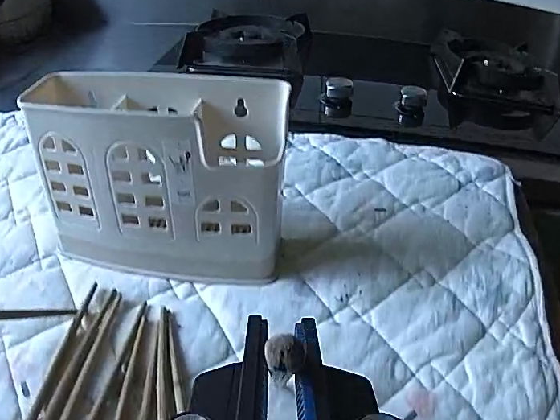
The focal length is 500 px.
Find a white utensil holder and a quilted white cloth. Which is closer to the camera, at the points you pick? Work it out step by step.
White utensil holder: pixel (161, 174), depth ≈ 32.6 cm
Quilted white cloth: pixel (406, 254), depth ≈ 40.8 cm
Depths: 32.6 < 40.8
Closer: white utensil holder
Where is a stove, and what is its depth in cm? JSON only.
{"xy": [469, 94], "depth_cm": 72.8}
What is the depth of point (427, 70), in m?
0.834
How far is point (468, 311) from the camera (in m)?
0.355
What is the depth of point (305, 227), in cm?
43.7
